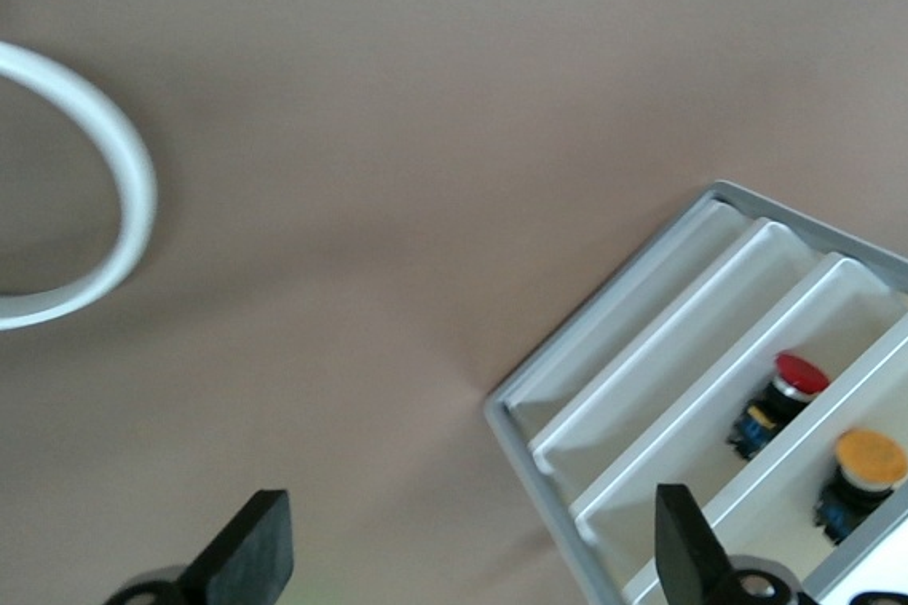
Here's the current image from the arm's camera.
Input: On a slide of this picture viewed from its reverse side, which way from the red-capped near 793,380 is the white curved strip near 138,203, left or right?
(1) left (2) right
Output: 2
Input: Suppose the yellow-capped button near 867,460 and the white curved strip near 138,203 trade spots. Would the yellow-capped button near 867,460 then be the one farther right in the image?
(1) yes (2) no
Output: 2
Input: Of the two sideways gaps around the red-capped near 793,380, is the gap to the left border the larger one?
(1) no (2) yes
Output: 2
